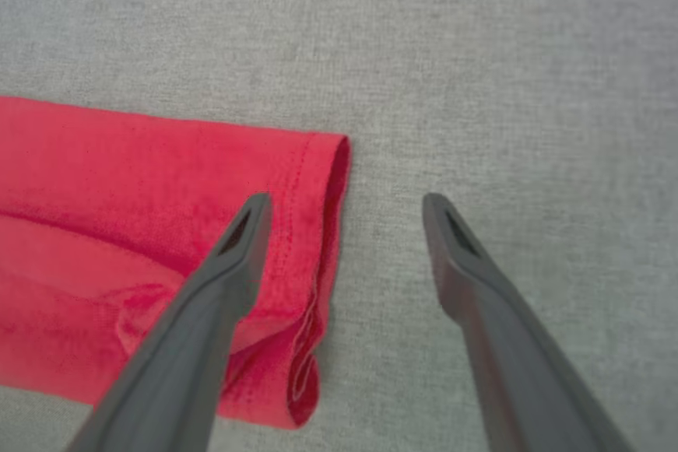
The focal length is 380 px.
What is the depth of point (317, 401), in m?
0.14
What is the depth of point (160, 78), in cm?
18.1
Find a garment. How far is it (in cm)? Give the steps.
Position in the image: (40, 212)
Opposite edges: (64, 396), (98, 110)
Apparent size = sqrt((98 - 64)^2 + (396 - 110)^2) = 288 px
Real size: about 13.3 cm
Distance from the camera = focal length * real size / apparent size = 380 * 13.3 / 288 = 17.5 cm
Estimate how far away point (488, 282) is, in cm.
7.7
